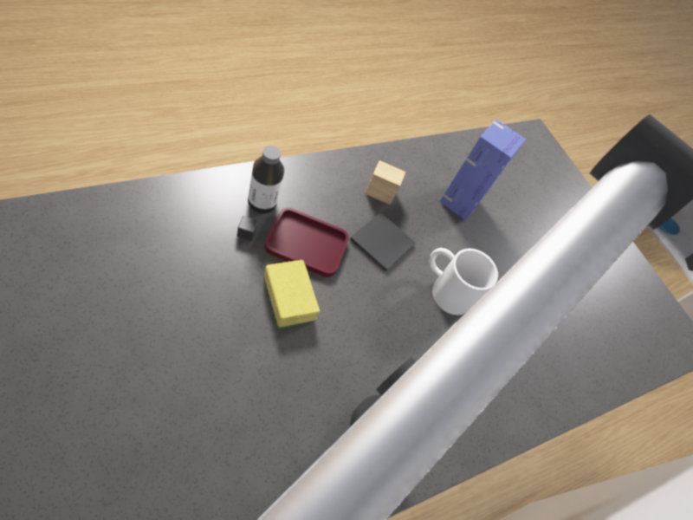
Distance between point column 558, row 289 and the mug at column 455, row 288 please
575 mm

Distance between point column 301, row 354 and the block at column 385, row 182 please
378 mm

Distance between the cube at column 247, row 228 and the box at column 482, row 168 please
447 mm

Distance between point column 644, row 133 and point column 445, row 444 please
288 mm

Distance between point column 301, row 88 and point column 313, row 255 please
1772 mm

Is the camera closer to point column 301, row 354 than to the box at column 482, row 168?
yes

Give me the range from the camera to the cube at column 247, row 228.
933 mm

